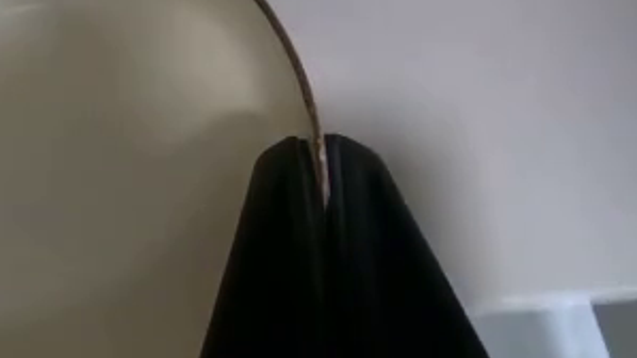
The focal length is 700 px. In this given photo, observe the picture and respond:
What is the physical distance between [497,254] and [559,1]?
2.21 inches

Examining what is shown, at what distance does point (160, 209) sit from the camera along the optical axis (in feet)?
0.472

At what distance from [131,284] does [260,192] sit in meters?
0.055

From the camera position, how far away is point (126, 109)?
0.146 m

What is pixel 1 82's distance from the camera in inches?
5.96

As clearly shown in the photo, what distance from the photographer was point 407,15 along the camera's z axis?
0.509 ft

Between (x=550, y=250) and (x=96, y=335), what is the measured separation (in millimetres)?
95

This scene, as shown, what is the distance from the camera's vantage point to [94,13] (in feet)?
0.480

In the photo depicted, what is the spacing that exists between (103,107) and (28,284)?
0.042 m

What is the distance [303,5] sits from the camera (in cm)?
15.7

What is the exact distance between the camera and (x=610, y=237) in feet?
0.472

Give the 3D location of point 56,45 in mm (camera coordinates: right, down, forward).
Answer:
(-58, -29, 149)

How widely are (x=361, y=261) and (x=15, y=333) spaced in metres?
0.094

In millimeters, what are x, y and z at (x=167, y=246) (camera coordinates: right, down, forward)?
(-32, 14, 143)

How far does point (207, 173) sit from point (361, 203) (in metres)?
0.051

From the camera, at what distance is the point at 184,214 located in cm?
14.2

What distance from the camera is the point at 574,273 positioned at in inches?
5.63

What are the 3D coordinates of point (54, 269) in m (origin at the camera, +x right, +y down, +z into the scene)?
(-0.057, 0.020, 0.148)
